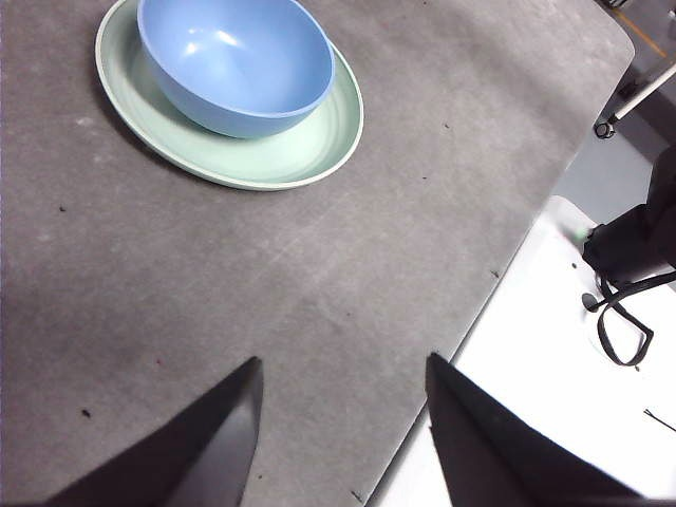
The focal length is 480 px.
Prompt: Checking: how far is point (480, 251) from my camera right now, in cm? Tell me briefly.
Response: The range from the camera to point (480, 251) is 42.3 cm.

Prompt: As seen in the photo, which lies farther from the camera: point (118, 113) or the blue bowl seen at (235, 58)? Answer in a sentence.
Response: As for point (118, 113) and the blue bowl seen at (235, 58), the farther away is the blue bowl seen at (235, 58).

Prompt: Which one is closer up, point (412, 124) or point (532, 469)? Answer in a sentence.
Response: Between point (412, 124) and point (532, 469), the one that comes first in depth is point (532, 469).

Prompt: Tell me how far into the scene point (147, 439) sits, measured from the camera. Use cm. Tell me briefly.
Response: From the lens, point (147, 439) is about 8.3 cm away.

